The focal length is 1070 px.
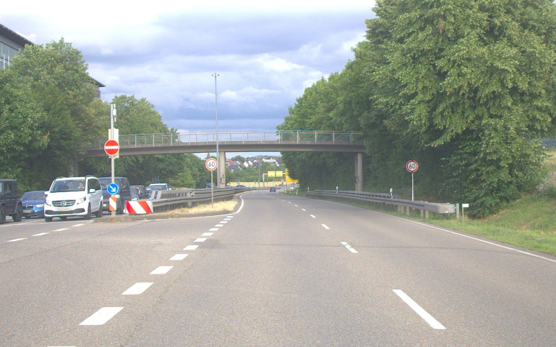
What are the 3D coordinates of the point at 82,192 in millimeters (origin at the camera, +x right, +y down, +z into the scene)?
(-8403, 793, 45930)

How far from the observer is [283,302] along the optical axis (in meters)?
13.4

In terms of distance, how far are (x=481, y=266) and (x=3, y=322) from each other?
403 inches

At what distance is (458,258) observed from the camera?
69.5 ft

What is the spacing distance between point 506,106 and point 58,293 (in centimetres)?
3308

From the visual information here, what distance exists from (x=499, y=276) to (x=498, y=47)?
2780cm

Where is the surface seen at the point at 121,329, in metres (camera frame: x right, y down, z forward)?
(-1.62, 1.61, 11.06)

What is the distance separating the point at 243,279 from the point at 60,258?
5.84m

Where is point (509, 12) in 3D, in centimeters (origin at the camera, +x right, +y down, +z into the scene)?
(994, -684, 4580)

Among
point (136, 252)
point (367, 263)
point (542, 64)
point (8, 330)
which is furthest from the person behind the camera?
point (542, 64)

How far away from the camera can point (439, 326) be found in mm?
11422

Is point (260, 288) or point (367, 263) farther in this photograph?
point (367, 263)

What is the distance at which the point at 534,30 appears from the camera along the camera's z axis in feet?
151

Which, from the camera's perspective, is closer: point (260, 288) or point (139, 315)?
point (139, 315)

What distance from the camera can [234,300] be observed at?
13.6 meters

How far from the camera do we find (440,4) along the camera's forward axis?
46135 millimetres

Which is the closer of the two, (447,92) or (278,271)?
(278,271)

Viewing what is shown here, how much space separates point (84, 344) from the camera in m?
10.0

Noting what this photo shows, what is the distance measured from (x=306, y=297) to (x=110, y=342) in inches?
173

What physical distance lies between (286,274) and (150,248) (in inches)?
286

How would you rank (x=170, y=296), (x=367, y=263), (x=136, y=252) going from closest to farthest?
(x=170, y=296), (x=367, y=263), (x=136, y=252)

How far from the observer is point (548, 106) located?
44.7 metres

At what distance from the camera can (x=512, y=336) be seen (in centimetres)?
1056
